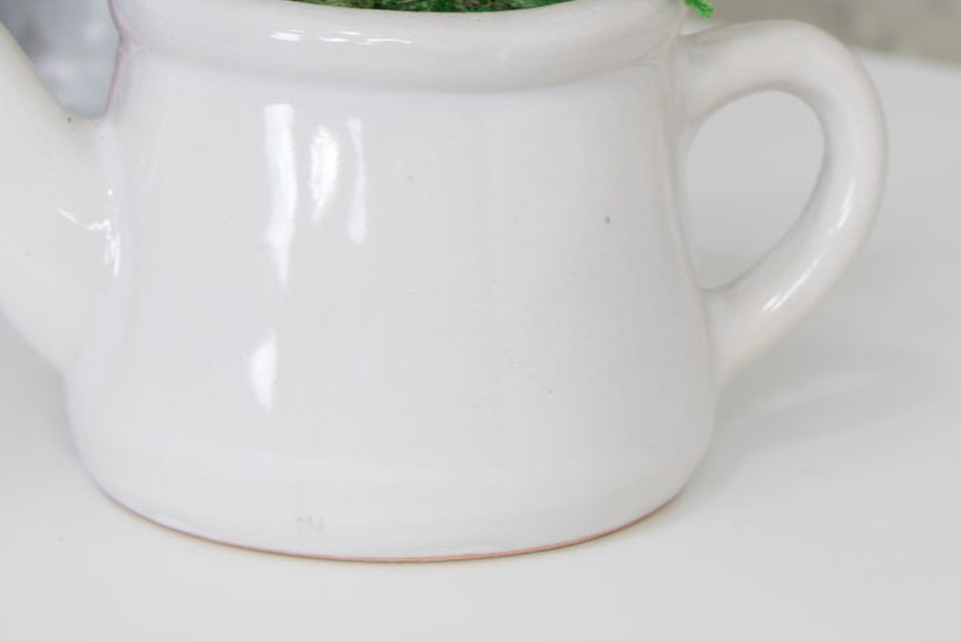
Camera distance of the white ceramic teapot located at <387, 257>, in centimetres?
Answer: 42.0
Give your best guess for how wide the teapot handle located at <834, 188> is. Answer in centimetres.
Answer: 3.6
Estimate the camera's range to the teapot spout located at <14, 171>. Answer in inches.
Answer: 17.6
